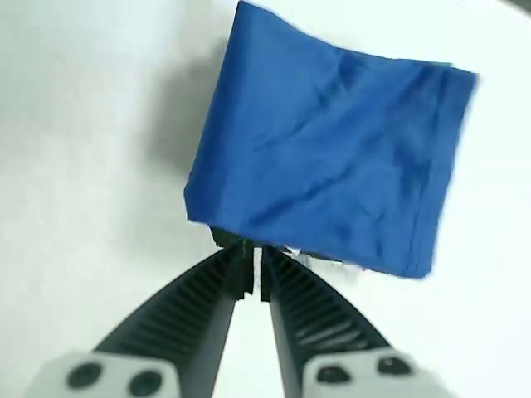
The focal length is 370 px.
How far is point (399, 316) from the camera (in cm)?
33.6
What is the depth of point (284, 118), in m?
0.249
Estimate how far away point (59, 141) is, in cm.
27.3
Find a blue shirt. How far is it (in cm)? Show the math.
Position in the image: (332, 166)
Edge pixels: (209, 109), (450, 179)
Apparent size = √((450 − 209)² + (179 − 109)²) = 251 px
True size ≈ 18.0 cm
Distance = focal length × true size ÷ apparent size = 370 × 18.0 ÷ 251 = 26.5 cm
